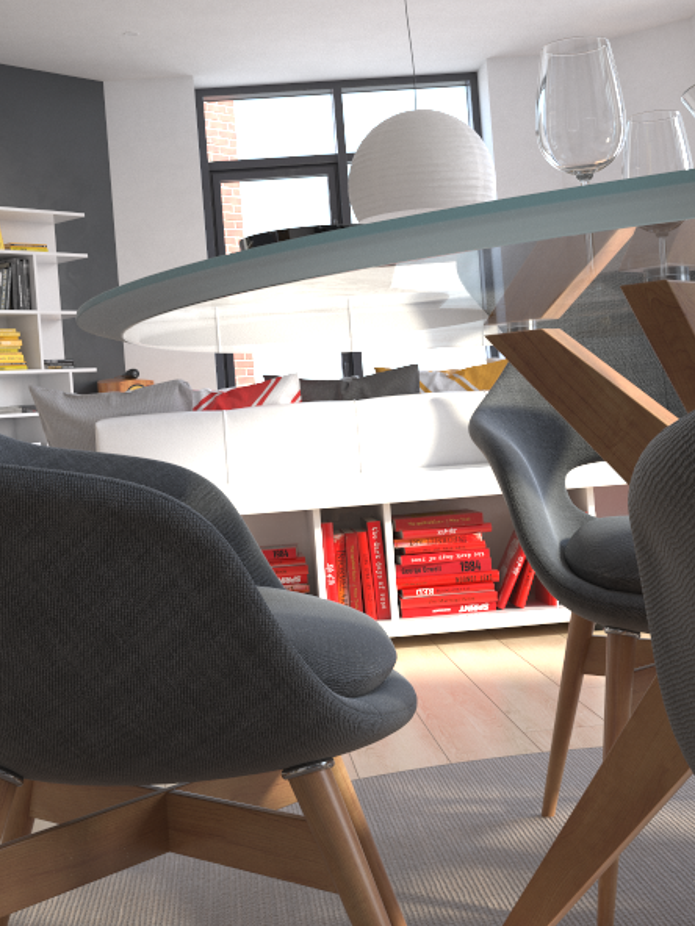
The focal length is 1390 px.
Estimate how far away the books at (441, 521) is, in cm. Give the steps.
Edges: (395, 530), (489, 523)
Physical span ≈ 28.2 cm
Apparent span = sqrt((489 - 395)^2 + (530 - 523)^2) = 94 px
Depth = focal length * physical span / apparent span = 1390 * 28.2 / 94 = 417.0 cm
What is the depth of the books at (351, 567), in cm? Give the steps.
Edges: (348, 531), (353, 608)
Physical span ≈ 22.9 cm
Apparent span = sqrt((353 - 348)^2 + (608 - 531)^2) = 77 px
Depth = focal length * physical span / apparent span = 1390 * 22.9 / 77 = 413.4 cm
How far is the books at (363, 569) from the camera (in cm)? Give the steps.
Edges: (364, 530), (370, 617)
Physical span ≈ 25.9 cm
Apparent span = sqrt((370 - 364)^2 + (617 - 530)^2) = 87 px
Depth = focal length * physical span / apparent span = 1390 * 25.9 / 87 = 413.8 cm
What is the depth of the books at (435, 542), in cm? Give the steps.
Edges: (394, 544), (484, 540)
Physical span ≈ 26.7 cm
Apparent span = sqrt((484 - 394)^2 + (544 - 540)^2) = 90 px
Depth = focal length * physical span / apparent span = 1390 * 26.7 / 90 = 412.4 cm
